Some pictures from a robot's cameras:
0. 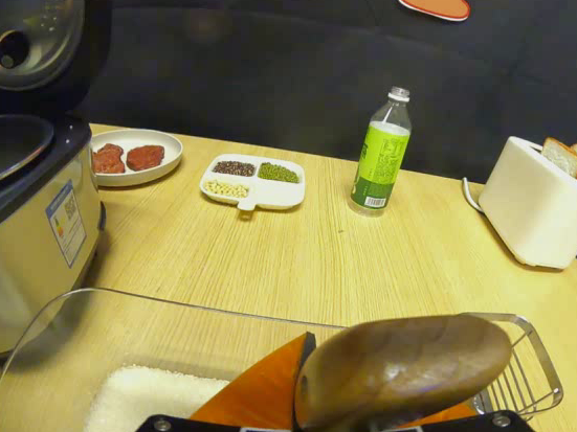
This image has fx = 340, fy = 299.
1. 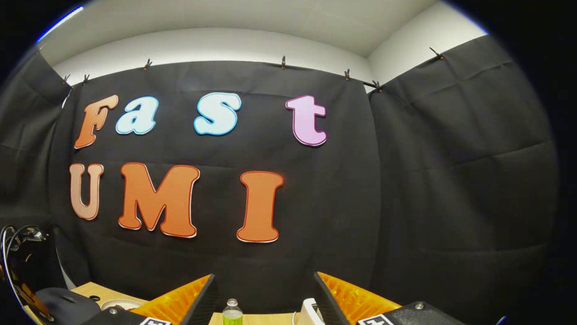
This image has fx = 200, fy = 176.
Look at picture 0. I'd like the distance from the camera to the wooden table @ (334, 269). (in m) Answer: 0.37 meters
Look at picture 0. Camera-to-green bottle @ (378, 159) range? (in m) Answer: 0.44 meters
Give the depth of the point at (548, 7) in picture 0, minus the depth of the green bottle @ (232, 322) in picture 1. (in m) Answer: 0.07 meters
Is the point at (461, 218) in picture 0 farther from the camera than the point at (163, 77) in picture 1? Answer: no
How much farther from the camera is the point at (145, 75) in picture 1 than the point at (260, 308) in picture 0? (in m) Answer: 0.44 meters
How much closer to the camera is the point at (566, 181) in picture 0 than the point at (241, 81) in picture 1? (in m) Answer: 0.56 meters
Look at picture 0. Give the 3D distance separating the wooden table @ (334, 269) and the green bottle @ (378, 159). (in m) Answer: 0.18 meters
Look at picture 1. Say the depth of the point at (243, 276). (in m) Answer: 0.63 meters
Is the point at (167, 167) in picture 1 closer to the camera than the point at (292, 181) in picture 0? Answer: no
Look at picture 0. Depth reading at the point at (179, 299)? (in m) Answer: 0.30 meters
